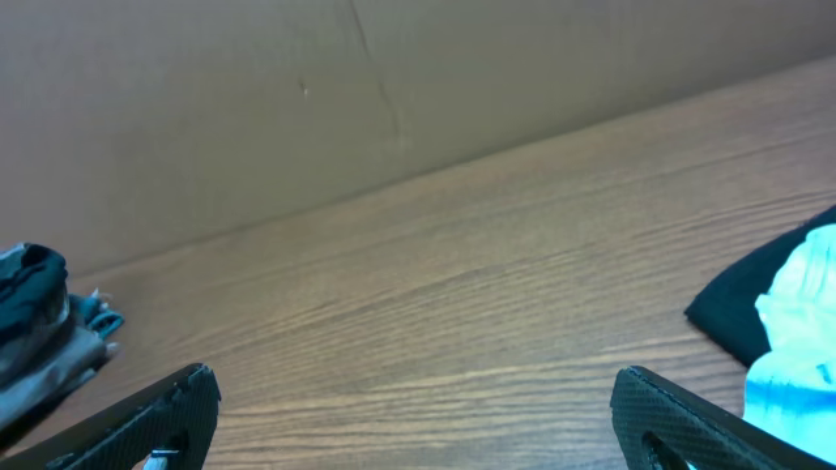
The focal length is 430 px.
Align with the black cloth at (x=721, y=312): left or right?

The black cloth at (x=721, y=312)? right.

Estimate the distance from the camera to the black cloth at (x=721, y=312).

265mm from the camera.

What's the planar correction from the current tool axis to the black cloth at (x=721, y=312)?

You'd move 193mm to the right and 84mm down.

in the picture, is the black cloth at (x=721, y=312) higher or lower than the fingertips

In the picture, the black cloth at (x=721, y=312) appears higher than the fingertips.

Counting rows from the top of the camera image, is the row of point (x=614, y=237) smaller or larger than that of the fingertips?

The row number is smaller for point (x=614, y=237).

